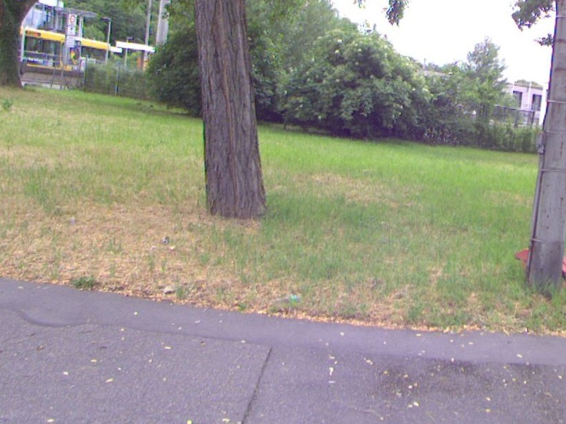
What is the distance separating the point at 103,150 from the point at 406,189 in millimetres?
4884

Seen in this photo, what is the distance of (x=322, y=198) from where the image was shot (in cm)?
936

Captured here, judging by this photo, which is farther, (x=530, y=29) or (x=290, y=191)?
(x=530, y=29)

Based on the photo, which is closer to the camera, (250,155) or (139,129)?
(250,155)

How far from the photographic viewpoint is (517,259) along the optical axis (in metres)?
6.41

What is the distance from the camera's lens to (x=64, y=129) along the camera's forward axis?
14.5 metres

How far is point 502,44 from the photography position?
68.6 m

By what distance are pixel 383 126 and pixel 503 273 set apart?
18522 mm

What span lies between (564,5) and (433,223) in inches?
142

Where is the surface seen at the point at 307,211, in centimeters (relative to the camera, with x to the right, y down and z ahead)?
(29, -1, 792)

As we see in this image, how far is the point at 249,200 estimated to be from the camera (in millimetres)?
7322

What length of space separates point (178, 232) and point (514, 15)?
22282 millimetres

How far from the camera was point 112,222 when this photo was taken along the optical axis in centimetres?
683

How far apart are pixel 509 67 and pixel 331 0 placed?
2191cm

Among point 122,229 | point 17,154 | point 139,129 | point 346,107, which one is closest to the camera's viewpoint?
point 122,229

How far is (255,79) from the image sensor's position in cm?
722

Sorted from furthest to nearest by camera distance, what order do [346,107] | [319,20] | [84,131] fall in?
[319,20]
[346,107]
[84,131]

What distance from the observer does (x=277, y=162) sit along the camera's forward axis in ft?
41.1

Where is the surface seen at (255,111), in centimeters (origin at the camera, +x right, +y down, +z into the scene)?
(-26, -100, 725)

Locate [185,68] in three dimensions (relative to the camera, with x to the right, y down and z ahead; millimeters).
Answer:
(-3559, -5179, 26785)

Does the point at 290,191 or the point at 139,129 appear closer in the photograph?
the point at 290,191

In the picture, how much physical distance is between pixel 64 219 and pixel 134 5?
22.1 metres

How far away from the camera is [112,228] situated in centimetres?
666
